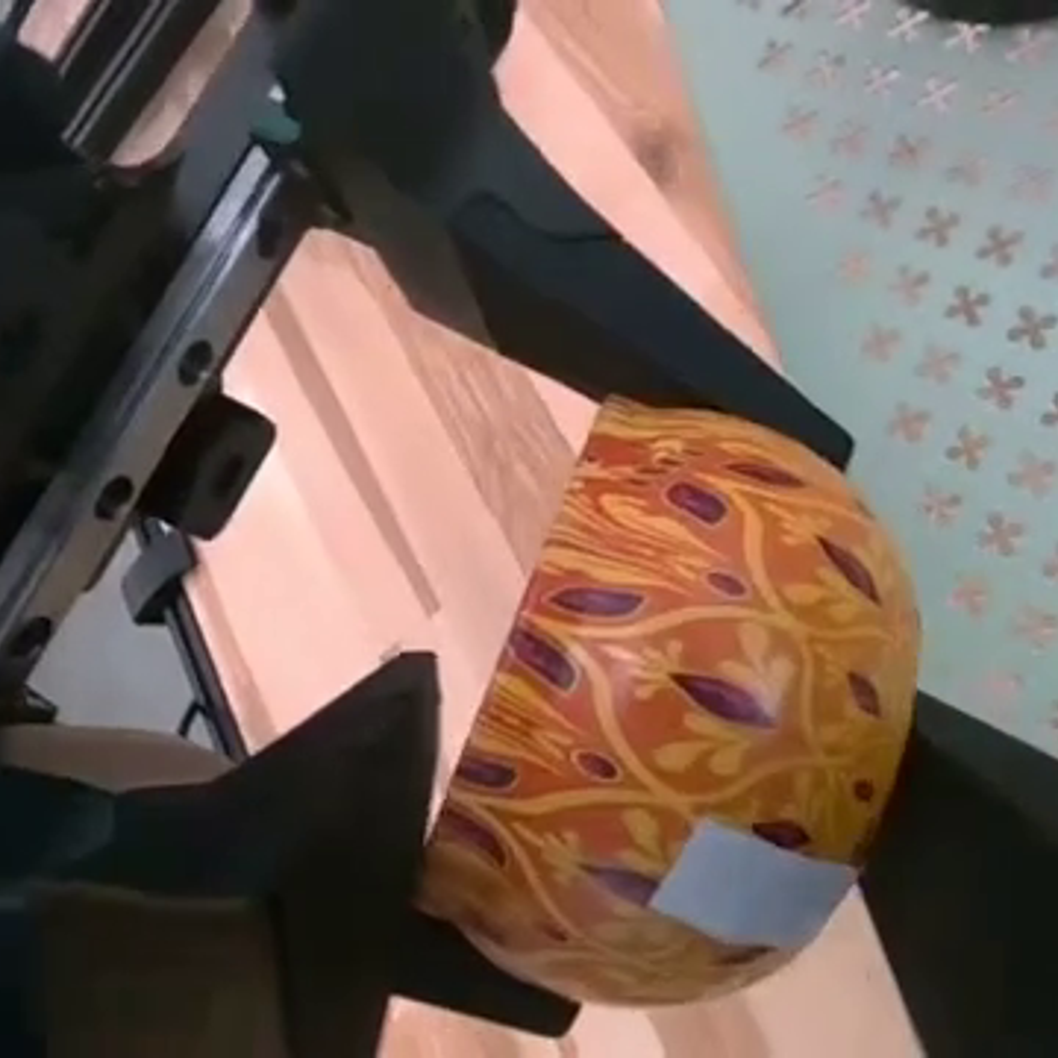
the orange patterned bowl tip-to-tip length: 5.5 centimeters.
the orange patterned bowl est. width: 3.6 centimeters.
